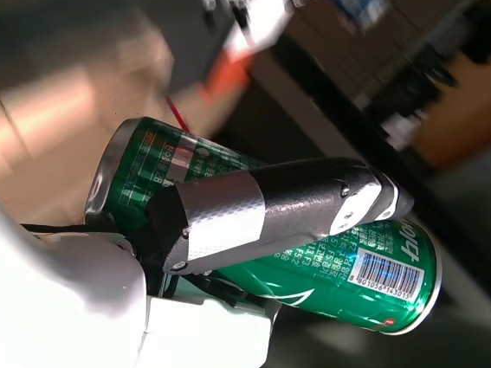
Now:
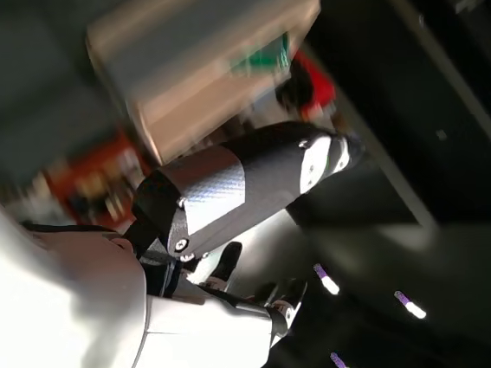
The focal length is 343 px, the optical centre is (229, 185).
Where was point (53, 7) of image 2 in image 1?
out of view
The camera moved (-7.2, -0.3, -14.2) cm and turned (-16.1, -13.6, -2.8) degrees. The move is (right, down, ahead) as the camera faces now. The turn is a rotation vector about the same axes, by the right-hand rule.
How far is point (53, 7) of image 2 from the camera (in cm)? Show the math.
Same point in image 1: out of view, so can't triangulate
Depth ≈ 24.7 cm
